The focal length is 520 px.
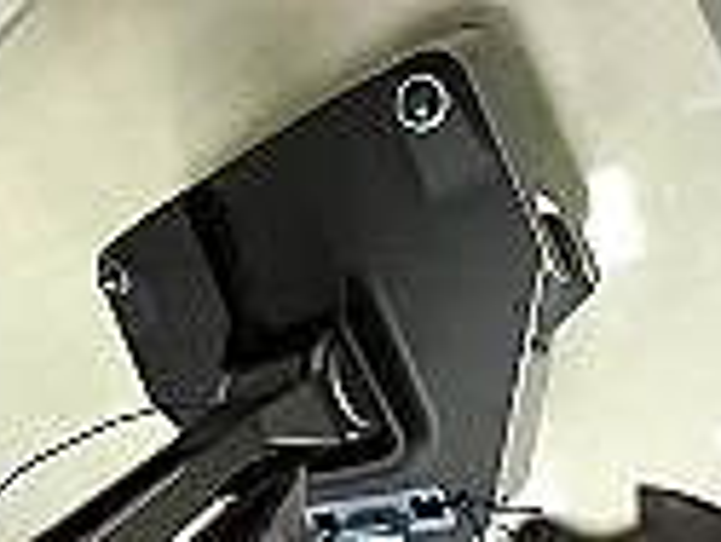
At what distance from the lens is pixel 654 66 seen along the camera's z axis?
0.663 m

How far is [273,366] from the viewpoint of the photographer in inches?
23.47

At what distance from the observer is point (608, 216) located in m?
0.742

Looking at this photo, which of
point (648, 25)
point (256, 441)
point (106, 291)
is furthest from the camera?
point (106, 291)

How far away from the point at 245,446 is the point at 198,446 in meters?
0.041

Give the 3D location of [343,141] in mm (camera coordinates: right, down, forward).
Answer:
(-18, -144, 578)

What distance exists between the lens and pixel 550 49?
2.317 feet

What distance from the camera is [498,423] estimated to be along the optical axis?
0.551m

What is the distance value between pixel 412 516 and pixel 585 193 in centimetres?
50.3

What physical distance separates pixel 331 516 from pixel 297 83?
2.218ft

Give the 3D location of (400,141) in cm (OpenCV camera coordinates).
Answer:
(4.3, -13.6, 54.6)

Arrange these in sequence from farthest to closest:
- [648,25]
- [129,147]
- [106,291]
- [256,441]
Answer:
1. [129,147]
2. [106,291]
3. [648,25]
4. [256,441]

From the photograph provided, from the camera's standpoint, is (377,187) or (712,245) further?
(712,245)

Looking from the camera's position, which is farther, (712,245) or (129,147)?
(129,147)

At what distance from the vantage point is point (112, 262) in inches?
31.08

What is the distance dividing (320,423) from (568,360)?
1.583 feet

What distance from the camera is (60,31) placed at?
3.490ft

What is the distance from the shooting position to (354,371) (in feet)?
1.900

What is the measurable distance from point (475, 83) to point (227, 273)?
0.420 metres

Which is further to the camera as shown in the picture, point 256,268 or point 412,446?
point 256,268

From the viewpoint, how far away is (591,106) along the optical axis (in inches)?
27.84

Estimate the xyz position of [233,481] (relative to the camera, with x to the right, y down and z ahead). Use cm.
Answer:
(-11.7, 19.6, 49.1)

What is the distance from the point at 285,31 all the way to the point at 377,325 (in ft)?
1.817
